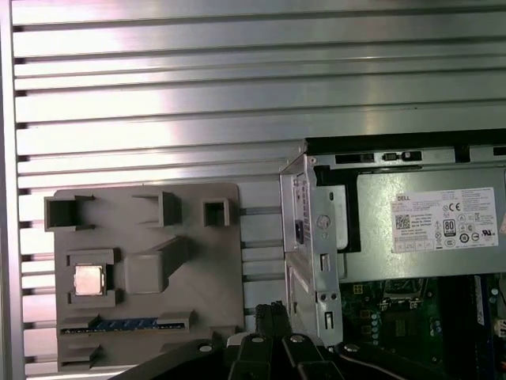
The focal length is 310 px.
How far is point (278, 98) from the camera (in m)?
0.384
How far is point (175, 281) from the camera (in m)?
0.367
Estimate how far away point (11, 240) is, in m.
0.371
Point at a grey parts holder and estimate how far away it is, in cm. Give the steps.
Position in the image: (106, 261)
Opposite edges: (56, 280), (241, 269)
Apparent size = sqrt((241 - 56)^2 + (280 - 269)^2) = 185 px
True size: about 21.7 cm
Distance from the camera = focal length * true size / apparent size = 310 * 21.7 / 185 = 36.4 cm
